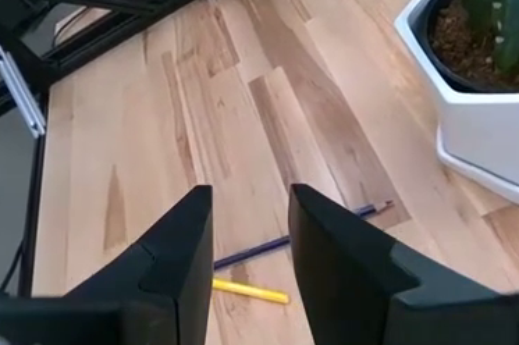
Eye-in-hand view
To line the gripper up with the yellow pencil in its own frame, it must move 21.6cm down.
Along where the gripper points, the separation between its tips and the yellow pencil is 22.6cm.
